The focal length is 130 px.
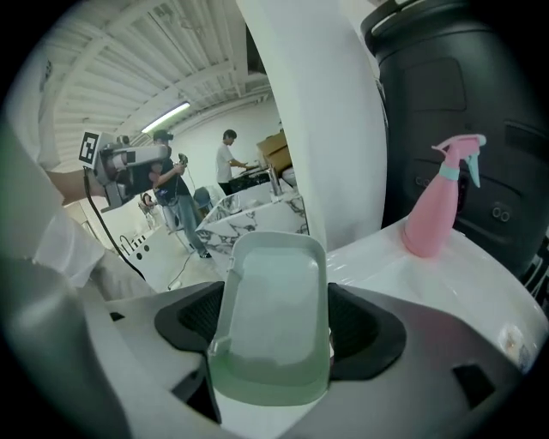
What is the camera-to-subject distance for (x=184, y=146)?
2.934 metres

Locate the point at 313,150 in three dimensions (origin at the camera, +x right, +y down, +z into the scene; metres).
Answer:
(0.087, -0.163, 0.272)

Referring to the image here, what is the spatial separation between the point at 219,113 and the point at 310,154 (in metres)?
4.089

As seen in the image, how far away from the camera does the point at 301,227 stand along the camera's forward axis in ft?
1.789

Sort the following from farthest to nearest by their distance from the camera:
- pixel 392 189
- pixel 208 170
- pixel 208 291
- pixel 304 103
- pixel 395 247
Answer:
pixel 208 170 > pixel 392 189 > pixel 304 103 > pixel 395 247 > pixel 208 291

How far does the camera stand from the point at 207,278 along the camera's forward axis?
4.422ft

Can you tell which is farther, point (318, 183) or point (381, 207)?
point (381, 207)

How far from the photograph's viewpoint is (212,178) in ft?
11.361

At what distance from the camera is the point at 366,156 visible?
11.38 inches

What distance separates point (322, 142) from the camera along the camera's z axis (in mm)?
264

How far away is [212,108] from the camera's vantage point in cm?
259.3

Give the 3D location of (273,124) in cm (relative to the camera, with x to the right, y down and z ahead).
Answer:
(-7.4, -272.7, 318.2)

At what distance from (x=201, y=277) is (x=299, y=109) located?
1753 millimetres

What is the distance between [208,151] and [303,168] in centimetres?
384.7

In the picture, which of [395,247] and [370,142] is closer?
[395,247]

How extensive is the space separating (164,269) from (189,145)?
129.17 inches

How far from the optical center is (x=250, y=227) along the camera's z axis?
51.2cm

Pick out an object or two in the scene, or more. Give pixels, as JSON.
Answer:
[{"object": "pink spray bottle", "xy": [439, 214]}, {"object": "pale green container", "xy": [273, 312]}]
